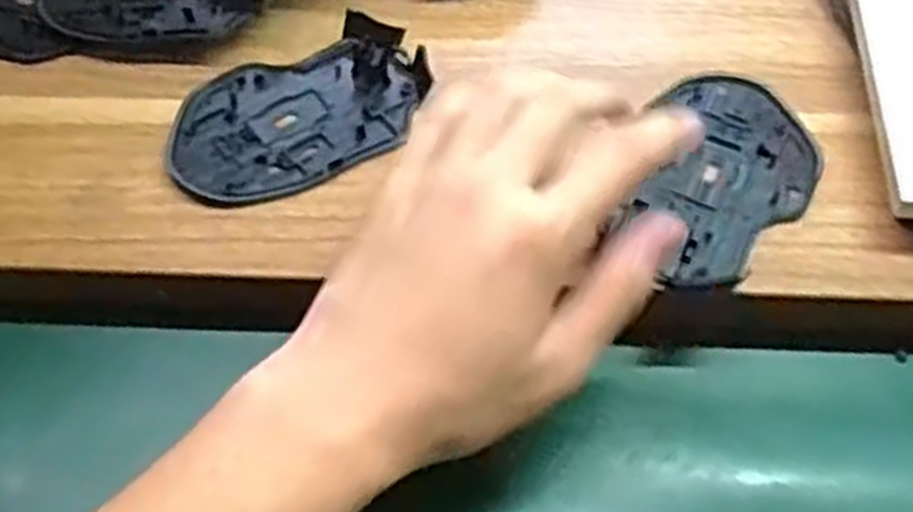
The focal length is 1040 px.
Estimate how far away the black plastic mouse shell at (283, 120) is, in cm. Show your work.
Edge pixels: (170, 179), (426, 53)
Physical span ≈ 12.1 cm
Apparent span = √((426 − 170)² + (179 − 53)²) = 285 px
Depth = focal length × physical span / apparent span = 1040 × 12.1 / 285 = 44.2 cm
